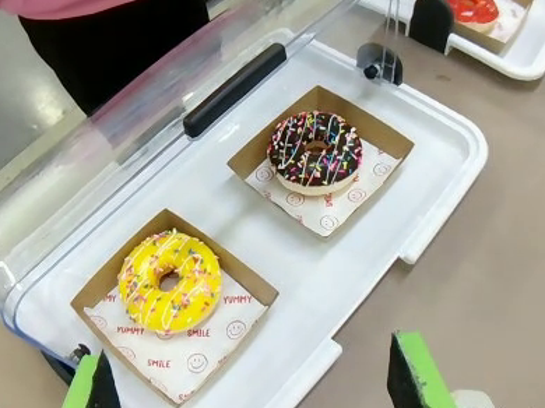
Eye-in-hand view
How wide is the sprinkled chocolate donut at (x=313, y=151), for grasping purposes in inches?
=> It measures about 3.6 inches.
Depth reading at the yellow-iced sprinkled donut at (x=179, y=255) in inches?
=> Roughly 17.6 inches.
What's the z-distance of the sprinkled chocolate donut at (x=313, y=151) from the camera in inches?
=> About 19.1 inches from the camera.
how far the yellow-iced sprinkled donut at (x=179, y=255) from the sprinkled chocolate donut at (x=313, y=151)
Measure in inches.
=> My estimate is 6.4 inches.
